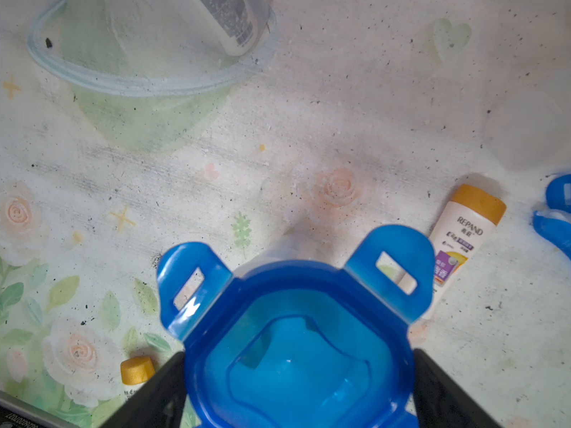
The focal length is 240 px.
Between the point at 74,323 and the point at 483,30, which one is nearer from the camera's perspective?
the point at 483,30

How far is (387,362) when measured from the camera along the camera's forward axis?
8.1 cm

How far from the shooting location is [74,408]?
31.6 centimetres

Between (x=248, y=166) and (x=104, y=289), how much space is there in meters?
0.22

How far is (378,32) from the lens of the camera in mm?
226

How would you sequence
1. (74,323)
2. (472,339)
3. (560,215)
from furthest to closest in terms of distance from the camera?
(74,323), (472,339), (560,215)

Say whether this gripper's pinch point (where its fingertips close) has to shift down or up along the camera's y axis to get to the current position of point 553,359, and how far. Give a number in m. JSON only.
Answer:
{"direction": "down", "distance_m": 0.081}

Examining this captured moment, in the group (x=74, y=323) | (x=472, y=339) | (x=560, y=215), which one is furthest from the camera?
(x=74, y=323)

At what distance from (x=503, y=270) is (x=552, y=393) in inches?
5.22

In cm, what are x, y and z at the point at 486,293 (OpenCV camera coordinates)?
(20.1, 7.4, 22.7)

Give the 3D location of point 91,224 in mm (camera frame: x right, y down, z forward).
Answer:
(-224, 12, 289)

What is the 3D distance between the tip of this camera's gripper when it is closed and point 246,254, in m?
0.18

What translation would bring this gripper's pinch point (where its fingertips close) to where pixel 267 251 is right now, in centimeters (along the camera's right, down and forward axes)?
(-2.4, -1.5, 16.6)

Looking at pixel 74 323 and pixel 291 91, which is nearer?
pixel 291 91

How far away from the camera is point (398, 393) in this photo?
0.272 feet

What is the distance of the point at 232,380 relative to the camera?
84mm

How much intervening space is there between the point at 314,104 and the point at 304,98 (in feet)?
0.04

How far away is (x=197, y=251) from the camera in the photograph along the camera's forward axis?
0.291ft

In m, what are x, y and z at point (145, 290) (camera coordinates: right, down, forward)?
(-0.162, 0.084, 0.285)

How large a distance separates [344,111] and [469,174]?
0.13 m

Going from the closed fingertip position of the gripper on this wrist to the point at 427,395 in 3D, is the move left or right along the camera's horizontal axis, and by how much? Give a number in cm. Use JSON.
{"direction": "right", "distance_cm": 4.2}

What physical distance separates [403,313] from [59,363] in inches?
16.84

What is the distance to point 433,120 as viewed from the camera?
22.4cm

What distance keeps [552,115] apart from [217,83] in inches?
12.44

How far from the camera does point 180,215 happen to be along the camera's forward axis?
271 millimetres

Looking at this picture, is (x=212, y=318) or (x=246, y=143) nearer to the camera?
(x=212, y=318)

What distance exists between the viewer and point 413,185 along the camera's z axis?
231mm
